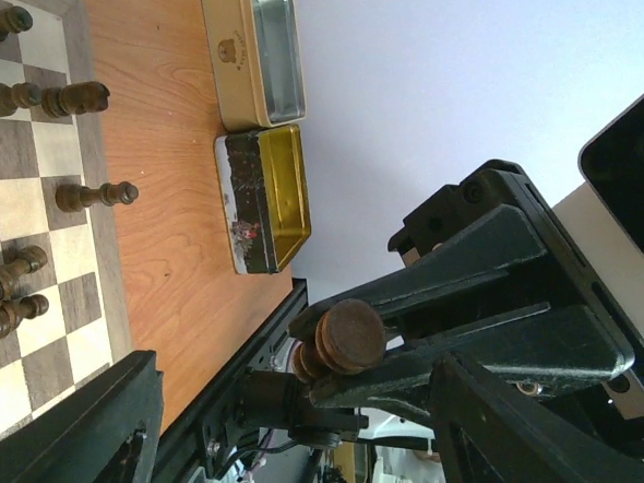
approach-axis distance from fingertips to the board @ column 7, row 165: 135 millimeters
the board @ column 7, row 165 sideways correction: left: 148 millimeters
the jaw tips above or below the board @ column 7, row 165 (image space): below
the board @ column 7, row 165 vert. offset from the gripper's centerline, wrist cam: up: 7 millimeters
